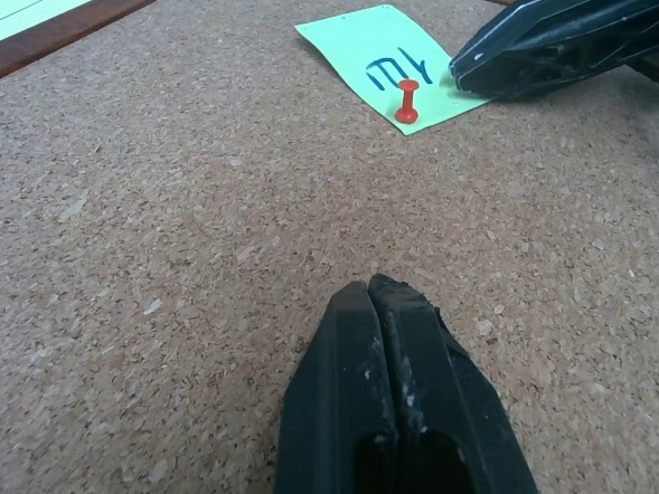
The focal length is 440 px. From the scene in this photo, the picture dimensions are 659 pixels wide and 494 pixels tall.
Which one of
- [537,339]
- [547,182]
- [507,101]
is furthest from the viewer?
[507,101]

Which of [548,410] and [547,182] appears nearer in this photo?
[548,410]

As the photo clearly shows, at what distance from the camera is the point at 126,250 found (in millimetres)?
112

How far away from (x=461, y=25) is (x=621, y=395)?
0.594 feet

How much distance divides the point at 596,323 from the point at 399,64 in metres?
0.12

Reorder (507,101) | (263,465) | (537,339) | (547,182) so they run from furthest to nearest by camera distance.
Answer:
(507,101), (547,182), (537,339), (263,465)

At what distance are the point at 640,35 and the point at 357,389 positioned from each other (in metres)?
0.16

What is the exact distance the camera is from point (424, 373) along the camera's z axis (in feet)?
0.21

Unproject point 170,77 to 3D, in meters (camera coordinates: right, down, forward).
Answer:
(-0.059, -0.063, 0.164)

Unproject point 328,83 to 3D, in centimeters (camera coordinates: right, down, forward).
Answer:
(0.0, -6.2, 16.8)

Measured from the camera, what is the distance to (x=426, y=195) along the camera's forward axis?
0.13 m

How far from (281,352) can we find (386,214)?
0.168ft

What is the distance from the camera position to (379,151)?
0.471ft

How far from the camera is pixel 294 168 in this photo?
0.14 metres

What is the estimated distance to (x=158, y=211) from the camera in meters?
0.12

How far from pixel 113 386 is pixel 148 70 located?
0.12 m

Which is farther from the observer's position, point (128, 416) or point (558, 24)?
point (558, 24)

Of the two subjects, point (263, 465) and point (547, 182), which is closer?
point (263, 465)

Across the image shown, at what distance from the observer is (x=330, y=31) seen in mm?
190

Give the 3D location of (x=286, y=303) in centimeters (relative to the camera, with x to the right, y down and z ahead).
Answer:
(-1.0, 1.4, 10.5)

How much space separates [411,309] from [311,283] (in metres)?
0.04

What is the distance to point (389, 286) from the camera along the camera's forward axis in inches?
3.56

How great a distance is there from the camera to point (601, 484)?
82 mm
